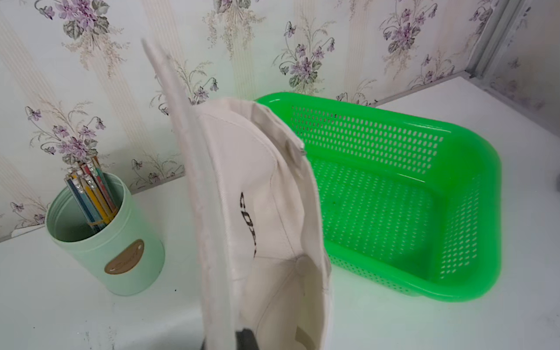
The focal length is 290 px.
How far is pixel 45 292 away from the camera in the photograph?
42.0 cm

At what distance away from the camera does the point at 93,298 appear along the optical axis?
1.369ft

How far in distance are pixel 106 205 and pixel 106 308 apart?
16.3cm

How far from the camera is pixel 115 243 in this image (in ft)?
1.11

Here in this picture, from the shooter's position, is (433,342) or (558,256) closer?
(433,342)

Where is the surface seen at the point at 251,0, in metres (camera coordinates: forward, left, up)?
(0.463, 0.048, 0.257)

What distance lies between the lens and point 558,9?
0.64m

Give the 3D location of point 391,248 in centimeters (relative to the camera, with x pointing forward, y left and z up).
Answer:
(47.3, -16.0, -10.3)

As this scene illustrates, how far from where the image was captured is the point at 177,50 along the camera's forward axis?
17.91 inches

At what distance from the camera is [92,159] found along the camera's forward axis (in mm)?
347

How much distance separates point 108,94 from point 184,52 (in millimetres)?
142

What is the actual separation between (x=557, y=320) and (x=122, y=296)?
57.5 centimetres

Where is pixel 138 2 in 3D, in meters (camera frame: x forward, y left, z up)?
(0.390, 0.202, 0.229)

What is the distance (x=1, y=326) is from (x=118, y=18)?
473mm

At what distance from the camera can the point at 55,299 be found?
41.4 cm

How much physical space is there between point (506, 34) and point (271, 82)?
521 millimetres

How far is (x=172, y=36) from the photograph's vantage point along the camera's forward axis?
440 mm

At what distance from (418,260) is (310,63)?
1.204ft

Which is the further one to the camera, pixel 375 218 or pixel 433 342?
pixel 375 218

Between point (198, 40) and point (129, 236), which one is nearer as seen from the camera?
point (129, 236)

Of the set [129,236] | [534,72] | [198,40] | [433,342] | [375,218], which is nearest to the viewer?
[129,236]

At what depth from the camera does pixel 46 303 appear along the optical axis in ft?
1.34

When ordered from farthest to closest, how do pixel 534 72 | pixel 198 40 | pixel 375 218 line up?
1. pixel 534 72
2. pixel 375 218
3. pixel 198 40
